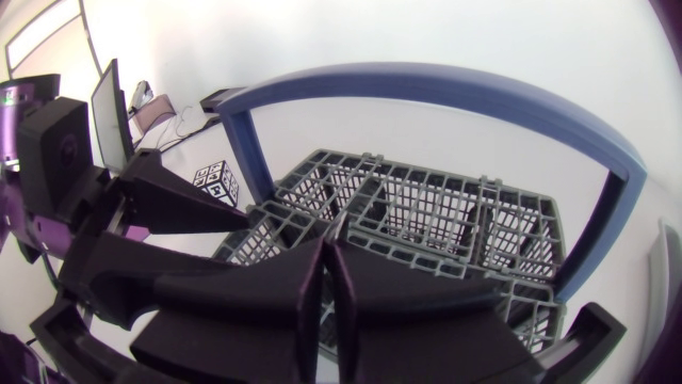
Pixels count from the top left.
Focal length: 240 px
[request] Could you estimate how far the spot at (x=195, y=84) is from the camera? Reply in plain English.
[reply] Approximately 117.0 centimeters.
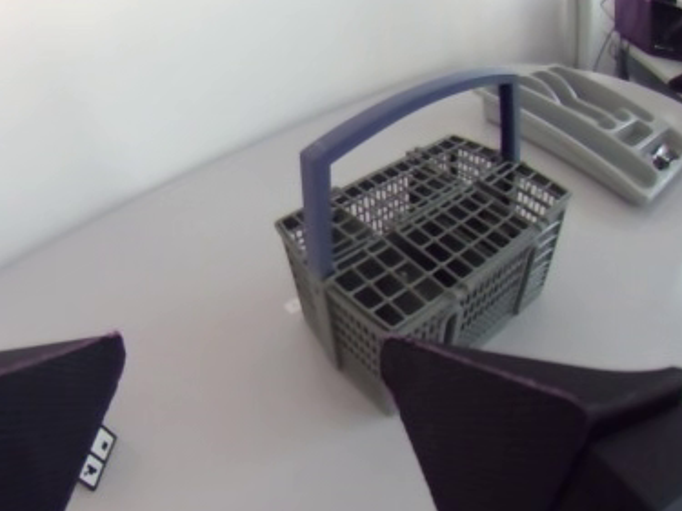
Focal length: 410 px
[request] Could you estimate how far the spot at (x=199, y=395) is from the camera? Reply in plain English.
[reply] Approximately 34.6 centimeters.
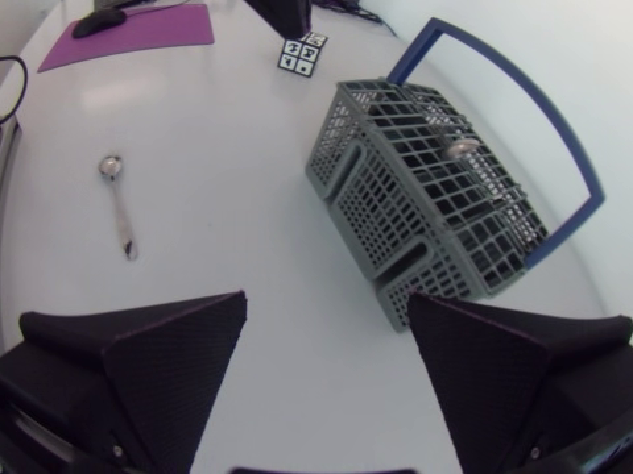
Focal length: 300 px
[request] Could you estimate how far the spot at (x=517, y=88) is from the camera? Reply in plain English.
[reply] Approximately 50.1 centimeters.
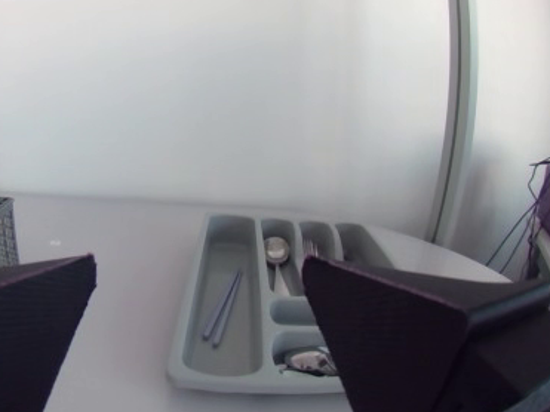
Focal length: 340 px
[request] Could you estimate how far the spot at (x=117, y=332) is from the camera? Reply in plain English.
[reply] Approximately 32.1 centimeters.
